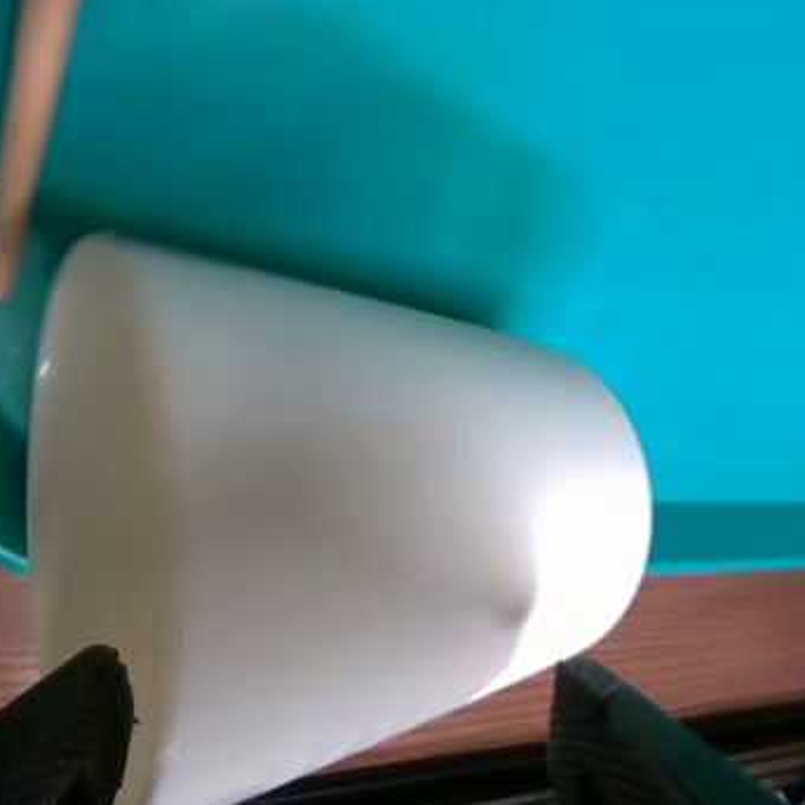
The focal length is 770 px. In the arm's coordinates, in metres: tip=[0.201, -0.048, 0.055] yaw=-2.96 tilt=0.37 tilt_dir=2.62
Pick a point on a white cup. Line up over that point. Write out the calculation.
White cup: pixel (343, 505)
Spot straight below the gripper: (237, 375)
Error right in the picture ≈ 0.004 m
Error up in the picture ≈ 0.021 m (measured parallel to the ground, though from here the point appears below the landing spot)
Picture right, in the arm's axes = (cos(yaw), sin(yaw)) = (cos(-2.96), sin(-2.96)) = (-0.984, -0.181)
Picture up, in the arm's axes = (-sin(yaw), cos(yaw)) = (0.181, -0.984)
Move = error right * picture right + error up * picture up = 0.004 * (-0.984, -0.181) + 0.021 * (0.181, -0.984) = (0.000, -0.021) m
Target = tip + move = (0.201, -0.048) + (0.000, -0.021) = (0.201, -0.069) m
Distance to move = sqrt(0.000^2 + (-0.021)^2) = 0.021 m
Lined up to begin with (within 0.02 m)? 0.021 >= 0.02, so no
